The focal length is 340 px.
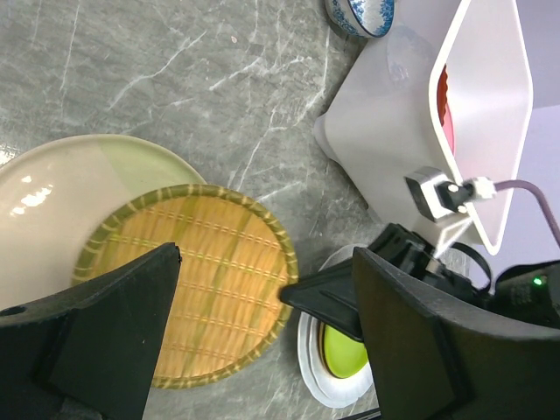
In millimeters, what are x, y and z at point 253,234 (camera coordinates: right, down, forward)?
(-21, 19, 286)

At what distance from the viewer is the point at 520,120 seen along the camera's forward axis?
0.552m

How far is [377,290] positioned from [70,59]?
280 millimetres

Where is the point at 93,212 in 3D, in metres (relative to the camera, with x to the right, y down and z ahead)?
(-0.147, 0.000, 0.270)

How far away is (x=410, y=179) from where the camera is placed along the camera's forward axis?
0.962ft

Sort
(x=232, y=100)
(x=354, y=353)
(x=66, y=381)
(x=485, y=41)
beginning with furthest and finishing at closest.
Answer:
(x=485, y=41)
(x=354, y=353)
(x=232, y=100)
(x=66, y=381)

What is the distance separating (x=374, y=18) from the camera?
47.4 centimetres

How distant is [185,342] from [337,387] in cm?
22.5

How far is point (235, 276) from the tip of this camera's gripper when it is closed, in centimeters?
15.0

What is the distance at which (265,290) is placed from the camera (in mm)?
301

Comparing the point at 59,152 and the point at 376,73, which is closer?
the point at 59,152

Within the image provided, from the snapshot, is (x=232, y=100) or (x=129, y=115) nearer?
(x=129, y=115)

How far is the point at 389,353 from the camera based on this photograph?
0.324 feet

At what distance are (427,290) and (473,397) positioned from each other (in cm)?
3.7

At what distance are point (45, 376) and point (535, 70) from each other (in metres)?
0.963

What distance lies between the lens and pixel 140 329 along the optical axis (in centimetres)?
10.9

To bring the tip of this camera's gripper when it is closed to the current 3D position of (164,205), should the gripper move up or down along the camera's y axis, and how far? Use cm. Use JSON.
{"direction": "up", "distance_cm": 2.3}

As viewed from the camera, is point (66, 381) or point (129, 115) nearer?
point (66, 381)

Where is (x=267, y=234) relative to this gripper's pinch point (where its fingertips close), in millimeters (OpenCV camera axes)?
(-4, 1, 139)

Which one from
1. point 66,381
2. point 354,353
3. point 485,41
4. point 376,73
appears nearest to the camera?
point 66,381

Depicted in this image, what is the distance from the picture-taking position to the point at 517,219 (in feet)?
2.763

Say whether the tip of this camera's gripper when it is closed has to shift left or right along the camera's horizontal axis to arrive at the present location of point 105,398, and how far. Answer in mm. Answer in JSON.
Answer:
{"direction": "left", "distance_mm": 39}

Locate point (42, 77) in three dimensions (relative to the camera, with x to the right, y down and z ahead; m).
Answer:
(-0.172, -0.098, 0.247)

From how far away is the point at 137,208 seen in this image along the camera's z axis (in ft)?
0.808

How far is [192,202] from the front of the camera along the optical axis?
263 mm

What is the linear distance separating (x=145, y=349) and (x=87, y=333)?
0.038 m

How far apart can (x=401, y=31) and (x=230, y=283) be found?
381 millimetres
